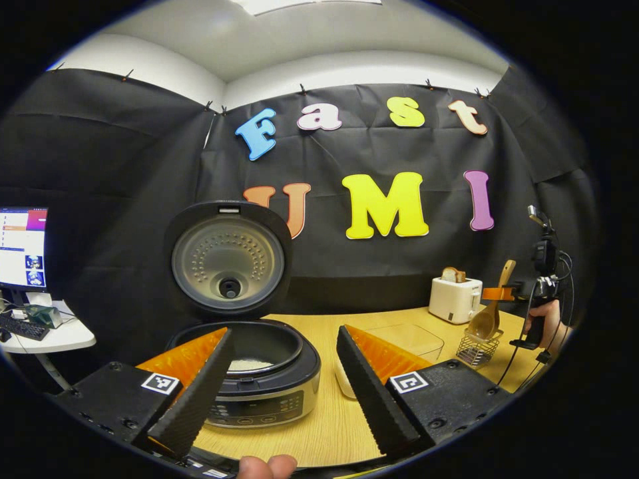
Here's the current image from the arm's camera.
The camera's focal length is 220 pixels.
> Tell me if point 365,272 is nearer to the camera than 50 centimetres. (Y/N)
N
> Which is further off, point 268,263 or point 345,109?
Point 345,109
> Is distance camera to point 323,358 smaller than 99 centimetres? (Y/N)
Y
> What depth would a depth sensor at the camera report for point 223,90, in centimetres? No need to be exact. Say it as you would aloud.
One hundred fifty-one centimetres
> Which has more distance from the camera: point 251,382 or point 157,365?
Point 251,382
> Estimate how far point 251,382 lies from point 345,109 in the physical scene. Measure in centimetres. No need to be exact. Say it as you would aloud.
One hundred eighteen centimetres
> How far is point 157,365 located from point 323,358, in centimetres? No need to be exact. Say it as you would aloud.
Forty-nine centimetres
